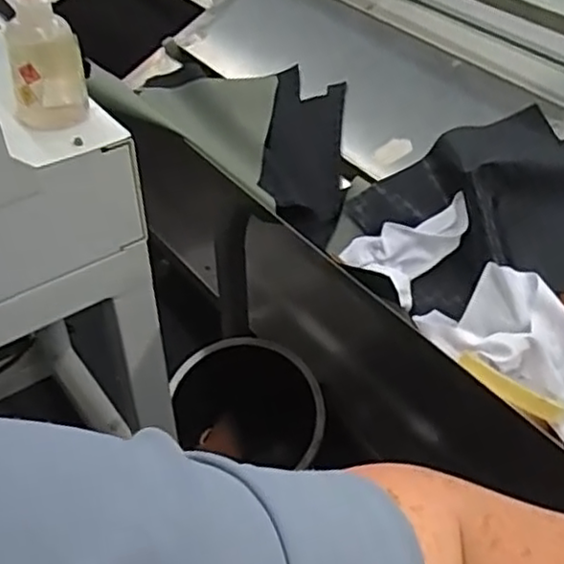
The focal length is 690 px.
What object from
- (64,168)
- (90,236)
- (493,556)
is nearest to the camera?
(493,556)

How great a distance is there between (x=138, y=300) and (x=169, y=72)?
468 millimetres

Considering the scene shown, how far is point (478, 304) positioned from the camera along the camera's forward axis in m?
0.700

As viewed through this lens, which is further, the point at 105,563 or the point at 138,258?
the point at 138,258

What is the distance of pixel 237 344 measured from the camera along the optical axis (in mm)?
1177

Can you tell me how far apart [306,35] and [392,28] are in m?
0.127

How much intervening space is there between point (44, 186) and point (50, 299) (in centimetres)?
14.8

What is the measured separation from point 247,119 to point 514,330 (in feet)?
1.833

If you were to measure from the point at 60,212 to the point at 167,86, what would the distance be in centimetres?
48.3

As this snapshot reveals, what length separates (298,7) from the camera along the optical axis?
3.402 ft

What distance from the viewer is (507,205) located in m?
0.785

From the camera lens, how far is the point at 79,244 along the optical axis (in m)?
0.694

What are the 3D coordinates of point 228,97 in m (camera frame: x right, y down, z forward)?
(-0.081, -0.279, 1.041)

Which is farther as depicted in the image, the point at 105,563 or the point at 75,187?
the point at 75,187

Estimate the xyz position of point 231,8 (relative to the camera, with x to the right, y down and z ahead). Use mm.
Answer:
(-80, -435, 1091)

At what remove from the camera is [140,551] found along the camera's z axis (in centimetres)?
16.4

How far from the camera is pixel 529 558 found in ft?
0.852

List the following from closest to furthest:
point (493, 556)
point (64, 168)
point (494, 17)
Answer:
point (493, 556) < point (64, 168) < point (494, 17)

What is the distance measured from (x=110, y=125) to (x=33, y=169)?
0.084m

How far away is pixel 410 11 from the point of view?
3.352 ft

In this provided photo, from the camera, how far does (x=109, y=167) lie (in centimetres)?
65.5

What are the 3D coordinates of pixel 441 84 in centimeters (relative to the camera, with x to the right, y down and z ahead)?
(20.9, -25.8, 89.2)

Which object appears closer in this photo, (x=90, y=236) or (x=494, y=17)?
(x=90, y=236)
